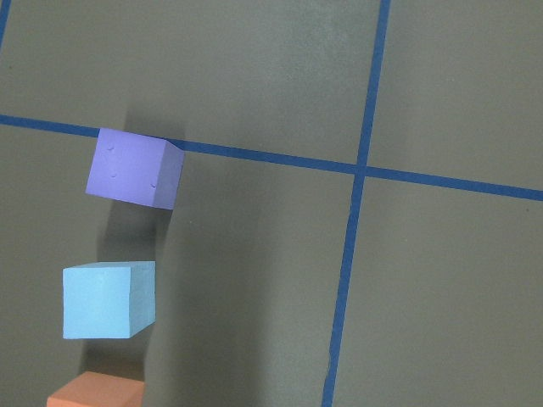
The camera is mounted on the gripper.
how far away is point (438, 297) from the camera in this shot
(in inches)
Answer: approximately 14.9 inches
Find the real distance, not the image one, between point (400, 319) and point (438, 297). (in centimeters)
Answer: approximately 4.3 centimeters
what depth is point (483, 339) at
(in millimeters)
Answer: approximately 374 millimeters
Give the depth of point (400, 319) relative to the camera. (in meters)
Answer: approximately 0.379 meters
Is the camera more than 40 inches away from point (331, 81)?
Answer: no
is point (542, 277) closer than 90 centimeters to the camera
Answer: yes
